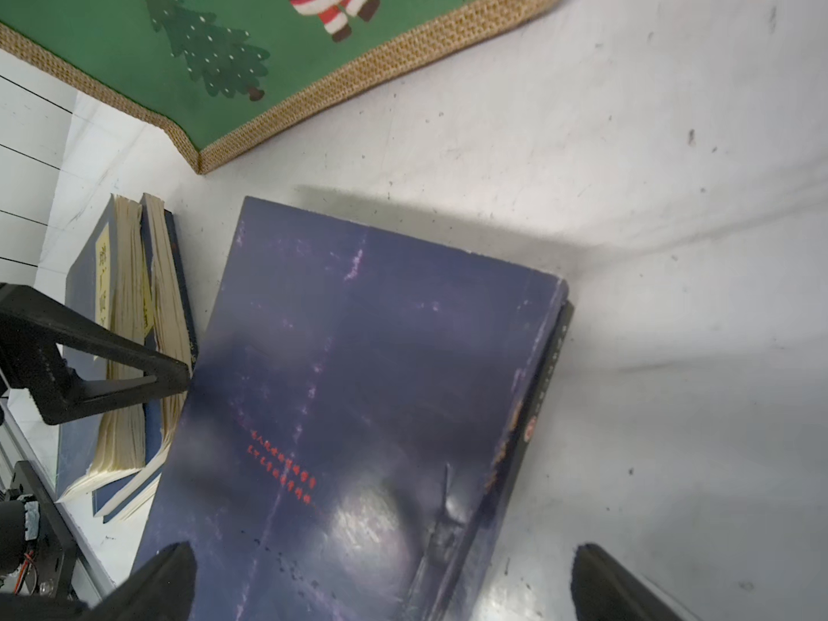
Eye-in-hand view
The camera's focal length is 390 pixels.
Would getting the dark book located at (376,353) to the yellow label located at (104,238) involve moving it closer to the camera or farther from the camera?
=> farther
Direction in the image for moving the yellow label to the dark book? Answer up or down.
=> down
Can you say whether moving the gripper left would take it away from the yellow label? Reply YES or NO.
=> NO
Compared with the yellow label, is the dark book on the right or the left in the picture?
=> right
